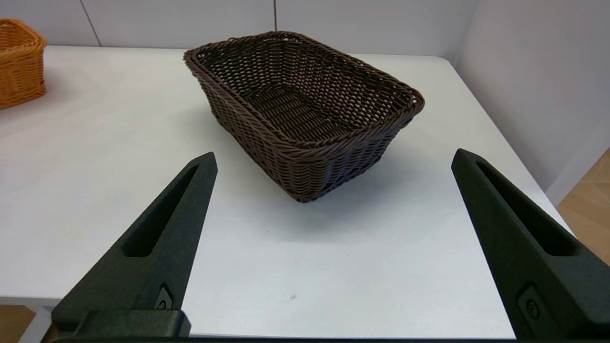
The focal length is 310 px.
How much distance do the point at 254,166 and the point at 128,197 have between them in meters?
0.148

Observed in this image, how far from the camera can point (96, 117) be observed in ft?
1.546

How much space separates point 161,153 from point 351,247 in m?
0.281

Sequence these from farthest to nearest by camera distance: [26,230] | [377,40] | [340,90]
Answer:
[377,40], [340,90], [26,230]

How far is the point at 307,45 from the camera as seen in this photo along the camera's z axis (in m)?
0.492

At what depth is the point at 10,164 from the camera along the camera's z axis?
0.385m

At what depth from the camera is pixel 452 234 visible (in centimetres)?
30.6

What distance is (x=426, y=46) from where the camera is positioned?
67.0 centimetres

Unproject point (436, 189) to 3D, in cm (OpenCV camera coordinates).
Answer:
(15.2, 1.9, 35.5)

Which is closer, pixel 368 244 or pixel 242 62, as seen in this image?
pixel 368 244

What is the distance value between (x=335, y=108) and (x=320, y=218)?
0.213 m

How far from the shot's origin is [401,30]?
649mm

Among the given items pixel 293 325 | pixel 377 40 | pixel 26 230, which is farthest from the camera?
pixel 377 40

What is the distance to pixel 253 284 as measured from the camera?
0.857 feet

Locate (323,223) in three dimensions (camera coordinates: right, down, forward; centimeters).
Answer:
(1.8, 5.0, 31.1)

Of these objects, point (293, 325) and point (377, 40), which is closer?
point (293, 325)

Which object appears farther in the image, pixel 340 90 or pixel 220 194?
pixel 340 90

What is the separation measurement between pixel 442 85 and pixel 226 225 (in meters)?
0.484

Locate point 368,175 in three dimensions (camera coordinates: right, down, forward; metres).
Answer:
(0.076, 0.003, 0.373)

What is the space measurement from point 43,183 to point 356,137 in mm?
365

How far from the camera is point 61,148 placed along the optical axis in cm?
41.0

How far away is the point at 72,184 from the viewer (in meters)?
0.358

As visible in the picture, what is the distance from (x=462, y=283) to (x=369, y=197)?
4.83 inches
